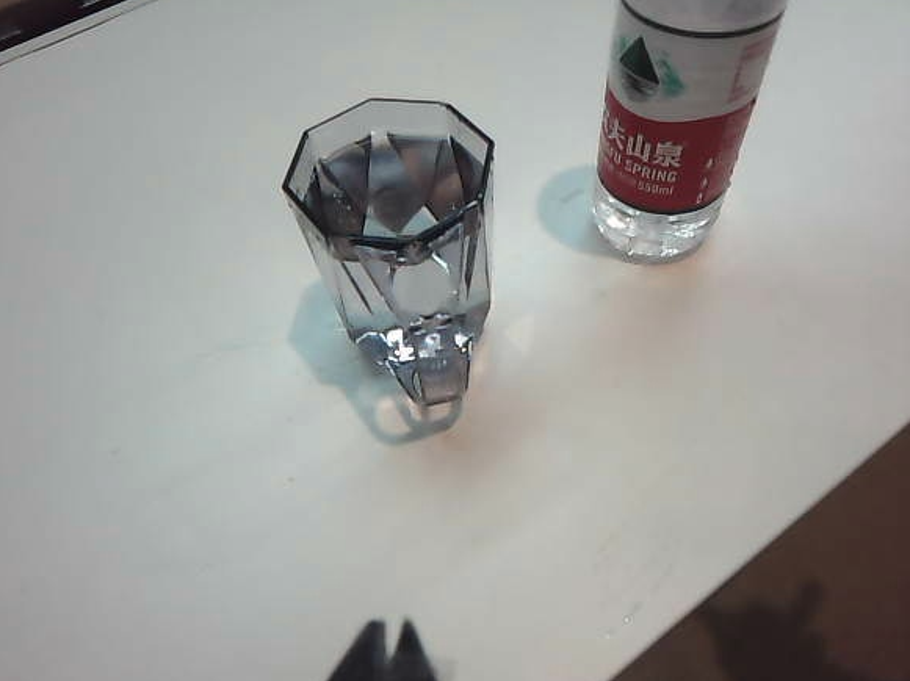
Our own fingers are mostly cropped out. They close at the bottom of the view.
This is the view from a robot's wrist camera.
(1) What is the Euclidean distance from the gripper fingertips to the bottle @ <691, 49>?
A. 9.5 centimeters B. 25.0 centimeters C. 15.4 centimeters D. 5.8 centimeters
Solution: B. 25.0 centimeters
